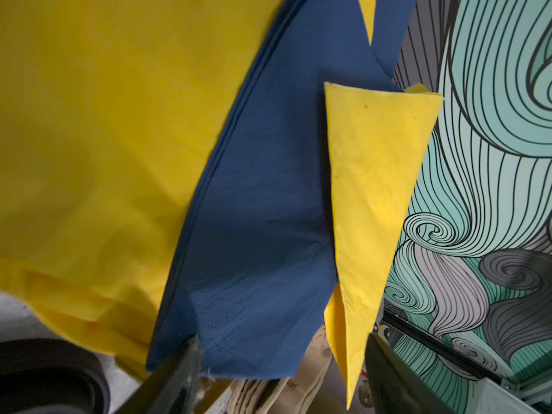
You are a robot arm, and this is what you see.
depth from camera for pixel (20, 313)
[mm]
104 millimeters
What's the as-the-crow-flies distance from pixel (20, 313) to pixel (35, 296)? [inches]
1.9 inches
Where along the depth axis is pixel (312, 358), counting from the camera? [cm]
23.6 centimeters
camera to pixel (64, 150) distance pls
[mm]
71 millimeters
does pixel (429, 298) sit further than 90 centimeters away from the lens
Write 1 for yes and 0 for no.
0
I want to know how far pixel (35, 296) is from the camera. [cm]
7.5 centimeters
